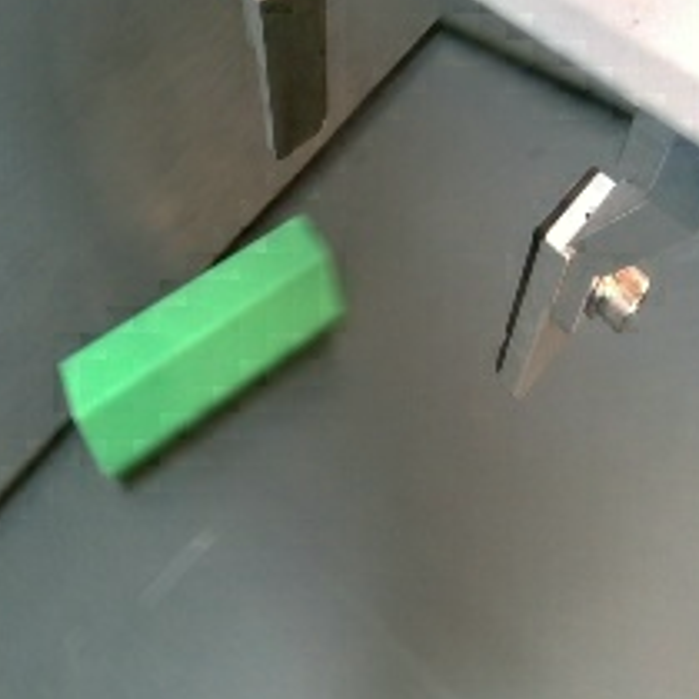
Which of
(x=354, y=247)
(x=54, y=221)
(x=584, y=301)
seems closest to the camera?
(x=584, y=301)

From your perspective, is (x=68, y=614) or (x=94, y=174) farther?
(x=94, y=174)

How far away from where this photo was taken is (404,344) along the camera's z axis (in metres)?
0.231

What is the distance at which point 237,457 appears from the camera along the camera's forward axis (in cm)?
21.1

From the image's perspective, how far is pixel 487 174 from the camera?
0.909ft

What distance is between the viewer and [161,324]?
195 millimetres

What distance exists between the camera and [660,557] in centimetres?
18.5

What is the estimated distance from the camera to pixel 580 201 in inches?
4.41

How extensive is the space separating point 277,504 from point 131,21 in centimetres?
16.8

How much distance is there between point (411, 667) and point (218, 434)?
0.101 meters

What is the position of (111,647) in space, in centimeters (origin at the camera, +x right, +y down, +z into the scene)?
(-8.2, 7.7, 18.1)

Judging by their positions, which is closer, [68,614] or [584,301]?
[584,301]

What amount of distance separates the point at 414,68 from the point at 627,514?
9.01 inches

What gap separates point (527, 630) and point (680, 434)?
0.091m

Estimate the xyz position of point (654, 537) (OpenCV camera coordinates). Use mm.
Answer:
(112, 52, 188)

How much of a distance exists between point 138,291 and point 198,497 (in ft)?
0.246

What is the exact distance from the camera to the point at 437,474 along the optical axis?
0.668ft

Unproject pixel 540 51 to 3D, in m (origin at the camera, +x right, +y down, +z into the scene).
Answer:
(0.116, -0.135, 0.308)

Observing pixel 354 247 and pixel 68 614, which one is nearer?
pixel 68 614

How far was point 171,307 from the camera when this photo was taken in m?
0.198

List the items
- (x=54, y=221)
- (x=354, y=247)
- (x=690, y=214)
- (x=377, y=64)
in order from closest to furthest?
1. (x=690, y=214)
2. (x=54, y=221)
3. (x=354, y=247)
4. (x=377, y=64)

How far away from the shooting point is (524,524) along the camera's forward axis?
19.3 cm

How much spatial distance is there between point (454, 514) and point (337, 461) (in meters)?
0.048
